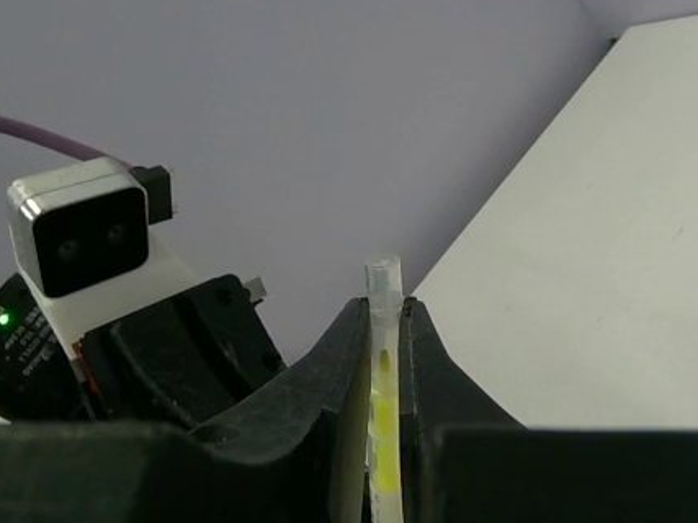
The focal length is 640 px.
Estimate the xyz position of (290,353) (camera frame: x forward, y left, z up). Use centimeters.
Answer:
(81.7, 7.2, -11.4)

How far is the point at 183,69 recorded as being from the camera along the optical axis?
27.96 inches

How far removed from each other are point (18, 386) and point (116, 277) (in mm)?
74

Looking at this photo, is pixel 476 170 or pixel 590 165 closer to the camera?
pixel 590 165

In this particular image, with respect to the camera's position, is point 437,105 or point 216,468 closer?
point 216,468

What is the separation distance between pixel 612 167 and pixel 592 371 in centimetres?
26.5

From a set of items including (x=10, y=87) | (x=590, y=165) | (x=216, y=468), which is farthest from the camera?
(x=590, y=165)

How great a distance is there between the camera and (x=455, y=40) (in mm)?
821

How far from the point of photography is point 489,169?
2.871 ft

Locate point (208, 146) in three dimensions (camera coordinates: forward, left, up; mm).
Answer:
(736, 157, 131)

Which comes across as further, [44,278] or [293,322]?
[293,322]

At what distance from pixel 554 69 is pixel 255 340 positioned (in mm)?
779

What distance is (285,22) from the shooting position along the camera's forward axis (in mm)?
740

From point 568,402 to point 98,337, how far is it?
392 millimetres

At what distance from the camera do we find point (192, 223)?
74.6 centimetres

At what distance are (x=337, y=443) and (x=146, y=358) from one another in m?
0.170

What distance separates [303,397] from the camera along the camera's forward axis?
0.090m

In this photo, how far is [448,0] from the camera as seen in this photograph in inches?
31.82

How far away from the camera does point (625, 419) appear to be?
1.514 ft

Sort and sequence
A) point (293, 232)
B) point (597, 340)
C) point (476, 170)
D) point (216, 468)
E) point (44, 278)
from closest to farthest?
point (216, 468)
point (44, 278)
point (597, 340)
point (293, 232)
point (476, 170)

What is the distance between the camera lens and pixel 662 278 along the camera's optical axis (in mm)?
519

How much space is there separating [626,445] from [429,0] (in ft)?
2.769

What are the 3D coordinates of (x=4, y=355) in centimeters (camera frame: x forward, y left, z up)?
(28.4, 14.4, -3.9)
